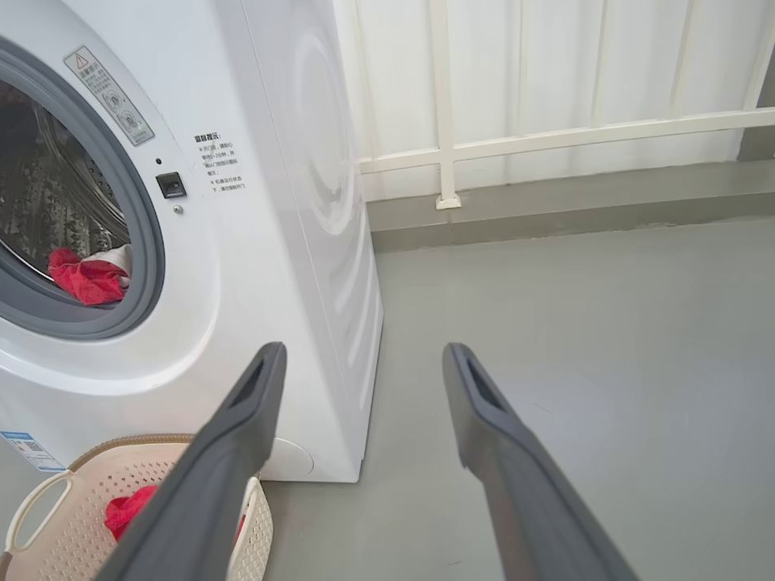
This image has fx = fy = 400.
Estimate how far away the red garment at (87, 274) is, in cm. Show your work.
Actual span ≈ 6.1 cm
Opposite edges: (79, 299), (93, 257)
Span in the image = √((93 - 79)² + (299 - 257)²) = 44 px
Distance = focal length · actual span / span in the image = 400 · 6.1 / 44 = 55.5 cm
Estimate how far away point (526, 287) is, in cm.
94.4
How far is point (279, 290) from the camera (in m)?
0.388
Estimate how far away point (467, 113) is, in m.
1.153
